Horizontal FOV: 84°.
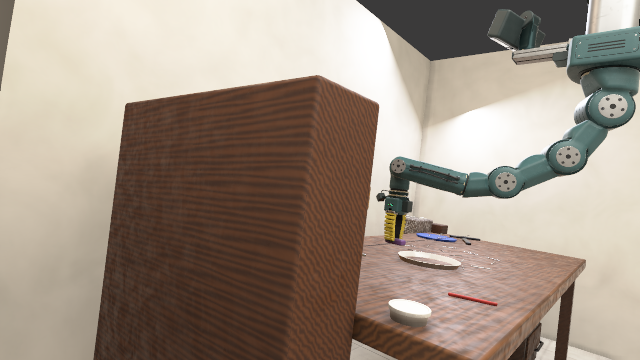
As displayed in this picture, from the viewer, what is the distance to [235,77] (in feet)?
6.59

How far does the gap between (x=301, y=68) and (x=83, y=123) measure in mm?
1355

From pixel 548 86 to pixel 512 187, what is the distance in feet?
8.91

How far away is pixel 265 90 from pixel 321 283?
1.342ft

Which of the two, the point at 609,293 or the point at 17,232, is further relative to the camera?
the point at 609,293

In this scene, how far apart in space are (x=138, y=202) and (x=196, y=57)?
3.320 ft

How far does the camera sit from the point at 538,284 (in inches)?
52.99

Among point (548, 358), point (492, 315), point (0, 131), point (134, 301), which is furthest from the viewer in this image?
point (548, 358)

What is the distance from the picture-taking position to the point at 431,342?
27.21 inches

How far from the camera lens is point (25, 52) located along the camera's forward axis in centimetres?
131.9

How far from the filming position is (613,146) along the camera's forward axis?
2.78 metres

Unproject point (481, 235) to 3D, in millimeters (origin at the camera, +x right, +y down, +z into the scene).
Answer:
(1517, 521, 3350)

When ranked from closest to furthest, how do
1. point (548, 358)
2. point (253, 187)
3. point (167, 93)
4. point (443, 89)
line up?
point (253, 187) < point (167, 93) < point (548, 358) < point (443, 89)

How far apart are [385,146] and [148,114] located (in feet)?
8.07

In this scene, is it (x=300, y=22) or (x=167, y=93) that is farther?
(x=300, y=22)

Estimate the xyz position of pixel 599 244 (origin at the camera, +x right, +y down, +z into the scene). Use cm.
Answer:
(218.0, 50.3, 278.3)

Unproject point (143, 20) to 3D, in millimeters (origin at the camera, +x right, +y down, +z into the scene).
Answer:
(-801, -723, 1618)

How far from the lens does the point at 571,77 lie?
101.0 cm

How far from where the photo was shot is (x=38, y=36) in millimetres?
1343

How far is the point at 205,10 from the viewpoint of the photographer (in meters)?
1.84

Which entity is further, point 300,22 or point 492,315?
point 300,22

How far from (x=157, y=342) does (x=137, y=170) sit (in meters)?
0.51

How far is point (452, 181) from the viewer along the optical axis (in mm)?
1022
